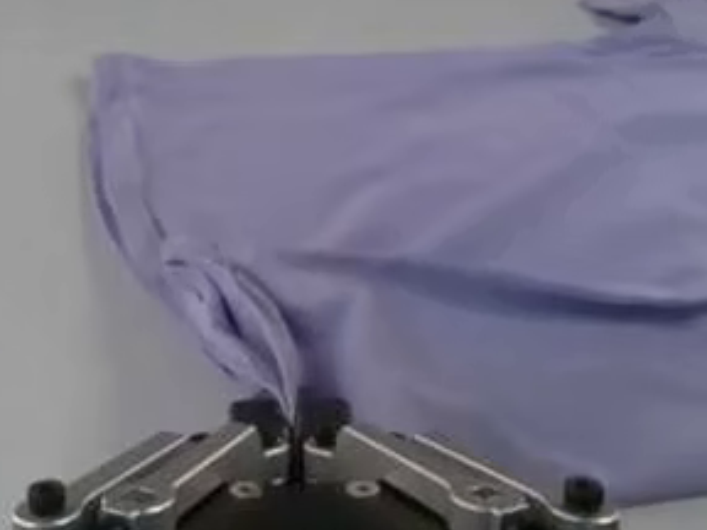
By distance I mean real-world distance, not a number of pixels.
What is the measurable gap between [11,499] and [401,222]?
19.5 cm

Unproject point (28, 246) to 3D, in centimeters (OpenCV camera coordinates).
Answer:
(-13.9, -0.8, 33.0)

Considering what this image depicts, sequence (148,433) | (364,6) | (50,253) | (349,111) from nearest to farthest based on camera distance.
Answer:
(148,433) → (50,253) → (349,111) → (364,6)

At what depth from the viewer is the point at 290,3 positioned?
1.822 feet

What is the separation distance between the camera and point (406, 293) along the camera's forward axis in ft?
1.065

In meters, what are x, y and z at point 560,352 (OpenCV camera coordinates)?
(0.074, 0.031, 0.310)

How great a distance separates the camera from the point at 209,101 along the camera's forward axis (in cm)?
42.8

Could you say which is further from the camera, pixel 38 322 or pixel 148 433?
pixel 38 322

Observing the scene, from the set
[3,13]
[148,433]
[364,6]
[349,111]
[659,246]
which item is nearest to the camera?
[148,433]

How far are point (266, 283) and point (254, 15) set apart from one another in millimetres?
286

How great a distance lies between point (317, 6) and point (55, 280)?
1.043 feet

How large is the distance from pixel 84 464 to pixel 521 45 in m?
0.384

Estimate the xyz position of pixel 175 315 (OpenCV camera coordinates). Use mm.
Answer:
(-69, 19, 309)

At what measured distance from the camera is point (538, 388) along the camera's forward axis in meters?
0.299

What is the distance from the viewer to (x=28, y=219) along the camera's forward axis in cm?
34.5

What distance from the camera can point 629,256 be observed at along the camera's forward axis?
0.361 meters

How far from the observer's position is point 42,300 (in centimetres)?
30.6

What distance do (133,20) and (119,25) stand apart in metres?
0.013

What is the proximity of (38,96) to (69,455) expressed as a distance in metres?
0.247

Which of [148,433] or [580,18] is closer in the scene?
[148,433]

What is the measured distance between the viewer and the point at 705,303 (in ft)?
1.109

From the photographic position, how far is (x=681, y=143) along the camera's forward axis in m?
0.443

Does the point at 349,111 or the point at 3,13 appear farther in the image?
the point at 3,13
